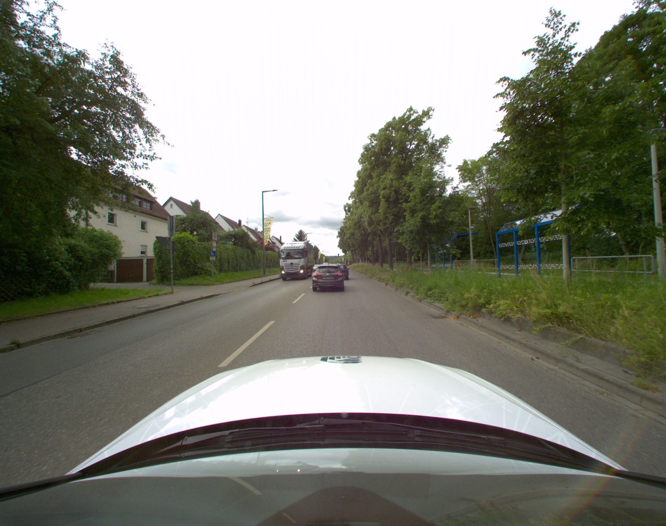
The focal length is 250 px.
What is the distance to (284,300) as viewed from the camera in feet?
34.5

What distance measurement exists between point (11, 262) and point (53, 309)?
3308 millimetres

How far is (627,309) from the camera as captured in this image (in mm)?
3588

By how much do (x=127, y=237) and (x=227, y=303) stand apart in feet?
79.9

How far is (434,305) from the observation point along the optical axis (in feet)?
27.5

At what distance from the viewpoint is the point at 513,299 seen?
537 centimetres

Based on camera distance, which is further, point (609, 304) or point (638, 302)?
point (609, 304)

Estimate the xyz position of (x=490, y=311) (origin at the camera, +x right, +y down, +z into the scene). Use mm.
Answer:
(3690, 1194, 6008)

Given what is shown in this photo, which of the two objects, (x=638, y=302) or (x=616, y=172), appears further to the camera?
(x=616, y=172)

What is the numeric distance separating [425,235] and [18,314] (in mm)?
16271

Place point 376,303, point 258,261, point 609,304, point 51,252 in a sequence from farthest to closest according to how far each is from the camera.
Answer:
point 258,261
point 51,252
point 376,303
point 609,304

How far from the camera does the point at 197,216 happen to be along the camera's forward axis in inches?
977

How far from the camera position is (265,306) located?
30.1 ft

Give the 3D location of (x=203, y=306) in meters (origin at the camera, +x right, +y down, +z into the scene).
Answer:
(-5.30, 1.77, 9.86)

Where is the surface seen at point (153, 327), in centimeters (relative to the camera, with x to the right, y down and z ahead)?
(-484, 171, 653)

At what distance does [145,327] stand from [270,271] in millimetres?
30312

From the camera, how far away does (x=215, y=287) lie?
1730 centimetres

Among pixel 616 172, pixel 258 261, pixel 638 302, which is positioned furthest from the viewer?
pixel 258 261

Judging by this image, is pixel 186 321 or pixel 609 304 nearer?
pixel 609 304

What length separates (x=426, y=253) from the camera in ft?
49.3

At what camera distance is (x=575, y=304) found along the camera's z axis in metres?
4.19

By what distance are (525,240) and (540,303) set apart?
742cm

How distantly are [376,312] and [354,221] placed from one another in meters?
24.7
